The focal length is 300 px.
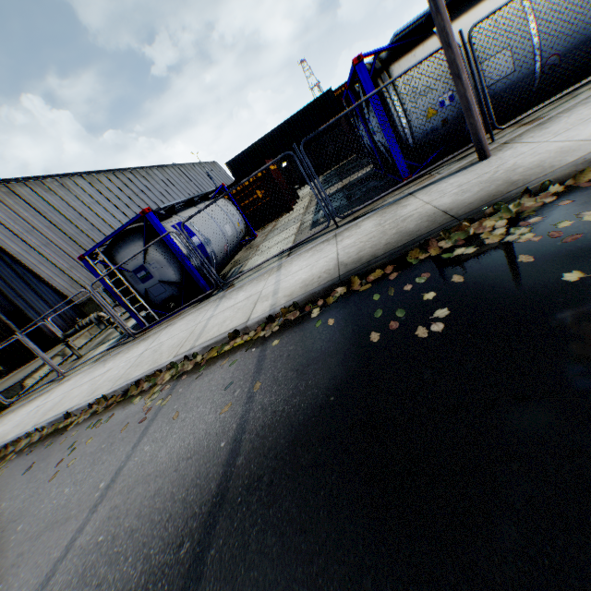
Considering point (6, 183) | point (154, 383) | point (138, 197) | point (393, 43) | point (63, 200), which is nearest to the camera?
point (154, 383)

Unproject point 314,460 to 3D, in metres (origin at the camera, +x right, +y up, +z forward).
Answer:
(0.15, -1.31, 2.36)

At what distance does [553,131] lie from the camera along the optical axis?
16.4ft

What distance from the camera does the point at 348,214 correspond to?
7.37 m

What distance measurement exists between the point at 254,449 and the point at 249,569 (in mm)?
955

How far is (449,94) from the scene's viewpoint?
22.1 ft

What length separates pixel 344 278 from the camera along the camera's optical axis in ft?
15.2

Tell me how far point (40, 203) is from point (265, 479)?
92.4ft

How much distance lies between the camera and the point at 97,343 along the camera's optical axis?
14.2 m

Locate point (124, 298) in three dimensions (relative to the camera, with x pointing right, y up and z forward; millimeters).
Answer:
(-5548, -105, 9570)

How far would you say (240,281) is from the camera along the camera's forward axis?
8516 mm

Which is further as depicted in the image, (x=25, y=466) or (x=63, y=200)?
(x=63, y=200)

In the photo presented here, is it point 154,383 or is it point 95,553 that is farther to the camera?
point 154,383

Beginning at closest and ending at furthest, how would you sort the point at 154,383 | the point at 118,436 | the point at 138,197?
the point at 118,436 < the point at 154,383 < the point at 138,197

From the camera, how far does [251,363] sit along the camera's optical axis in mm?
4332

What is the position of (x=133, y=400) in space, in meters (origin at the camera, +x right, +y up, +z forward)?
(-3.10, -2.00, 5.65)

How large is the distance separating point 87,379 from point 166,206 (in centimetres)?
583

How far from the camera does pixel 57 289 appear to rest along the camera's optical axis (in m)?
18.8

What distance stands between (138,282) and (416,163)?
871cm

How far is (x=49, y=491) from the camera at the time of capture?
173 inches

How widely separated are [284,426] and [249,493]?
628mm

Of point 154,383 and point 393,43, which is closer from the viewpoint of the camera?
point 154,383

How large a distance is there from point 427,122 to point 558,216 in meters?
4.21
